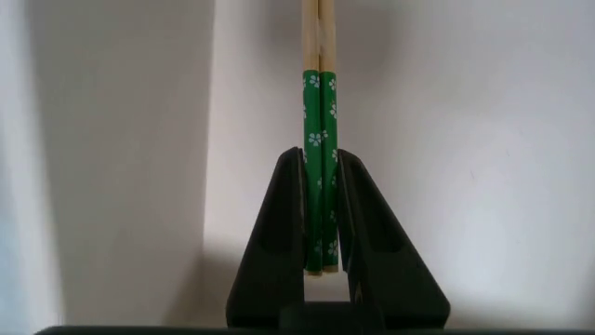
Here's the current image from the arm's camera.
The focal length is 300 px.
distance camera the spot at (482, 208)
Give it in millimeters. Answer: 229 mm
Estimate depth: the drawer floor at pixel (466, 140). Give it in millimeters. Answer: 220 mm
So which is further, the spot at (325, 181) or the spot at (530, 240)? Answer: the spot at (530, 240)
